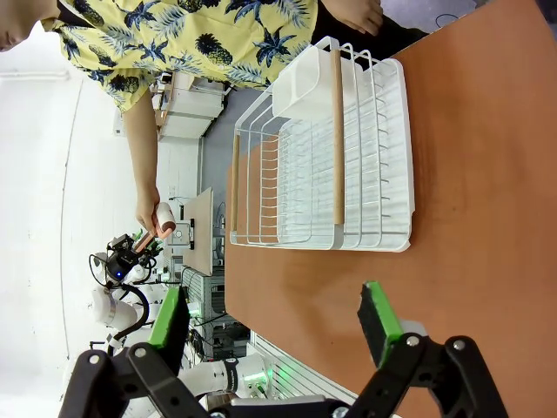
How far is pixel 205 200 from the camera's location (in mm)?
1965

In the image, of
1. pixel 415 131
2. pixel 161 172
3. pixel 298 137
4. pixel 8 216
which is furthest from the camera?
pixel 161 172

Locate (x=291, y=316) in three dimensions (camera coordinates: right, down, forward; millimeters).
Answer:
(32, 248, 744)

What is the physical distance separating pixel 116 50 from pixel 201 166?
3.51m

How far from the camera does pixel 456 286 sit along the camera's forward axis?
1.172ft

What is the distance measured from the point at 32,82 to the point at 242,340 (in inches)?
145.61

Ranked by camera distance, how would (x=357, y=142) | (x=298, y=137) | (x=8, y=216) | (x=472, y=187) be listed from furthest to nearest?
1. (x=8, y=216)
2. (x=298, y=137)
3. (x=357, y=142)
4. (x=472, y=187)

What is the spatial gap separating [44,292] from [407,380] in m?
3.74

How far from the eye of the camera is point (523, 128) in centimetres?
27.4

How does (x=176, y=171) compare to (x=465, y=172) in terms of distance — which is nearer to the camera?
(x=465, y=172)

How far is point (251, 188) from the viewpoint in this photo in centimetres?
102.3

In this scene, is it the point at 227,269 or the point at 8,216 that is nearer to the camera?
the point at 227,269

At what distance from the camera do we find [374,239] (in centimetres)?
50.3

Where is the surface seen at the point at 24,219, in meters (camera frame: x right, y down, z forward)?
(-2.753, 0.042, 2.622)

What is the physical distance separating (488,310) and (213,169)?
3.49 meters

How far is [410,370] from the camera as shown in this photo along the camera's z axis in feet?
0.28

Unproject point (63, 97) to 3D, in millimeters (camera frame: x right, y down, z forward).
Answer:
(-2514, -1379, 2895)

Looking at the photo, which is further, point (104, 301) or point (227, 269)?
point (227, 269)

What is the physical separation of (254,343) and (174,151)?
125.86 inches

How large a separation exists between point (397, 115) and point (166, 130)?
3.51 metres

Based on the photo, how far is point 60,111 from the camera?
287.8cm

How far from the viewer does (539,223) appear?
0.26 metres

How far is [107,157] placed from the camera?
3.17m
